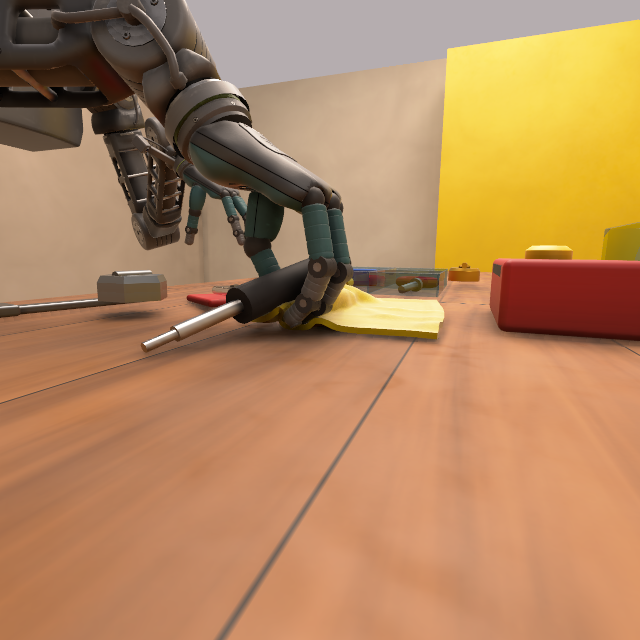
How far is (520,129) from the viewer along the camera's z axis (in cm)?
191.6

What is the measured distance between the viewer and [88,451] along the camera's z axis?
11.5 cm

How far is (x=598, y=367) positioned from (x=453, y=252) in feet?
6.57

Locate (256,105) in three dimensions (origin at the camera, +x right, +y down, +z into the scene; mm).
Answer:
(-426, -1438, 2697)

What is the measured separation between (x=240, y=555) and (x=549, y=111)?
2.32 metres

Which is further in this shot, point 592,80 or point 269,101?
point 269,101

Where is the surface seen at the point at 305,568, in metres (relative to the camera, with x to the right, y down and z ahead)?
(-0.003, 0.045, 0.073)

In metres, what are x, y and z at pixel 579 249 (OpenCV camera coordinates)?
(1.229, -0.334, 1.905)

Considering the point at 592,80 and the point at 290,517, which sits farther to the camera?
the point at 592,80

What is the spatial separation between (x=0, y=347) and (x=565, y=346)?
1.140 ft

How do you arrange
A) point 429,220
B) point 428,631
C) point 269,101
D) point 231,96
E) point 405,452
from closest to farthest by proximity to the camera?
point 428,631 < point 405,452 < point 231,96 < point 429,220 < point 269,101

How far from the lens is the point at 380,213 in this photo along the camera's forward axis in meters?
2.52

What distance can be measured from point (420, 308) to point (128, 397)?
1.017ft

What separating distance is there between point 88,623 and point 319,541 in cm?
4.0

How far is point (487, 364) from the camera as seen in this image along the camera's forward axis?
0.702ft

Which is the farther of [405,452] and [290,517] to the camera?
[405,452]

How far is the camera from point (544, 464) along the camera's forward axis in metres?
0.11

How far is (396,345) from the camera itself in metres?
0.26

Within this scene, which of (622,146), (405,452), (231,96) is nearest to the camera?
(405,452)

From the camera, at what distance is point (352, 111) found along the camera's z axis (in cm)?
248.9

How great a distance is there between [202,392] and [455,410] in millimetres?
100

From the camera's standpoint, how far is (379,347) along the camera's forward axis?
0.820 feet

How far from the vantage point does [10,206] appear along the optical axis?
1.73m
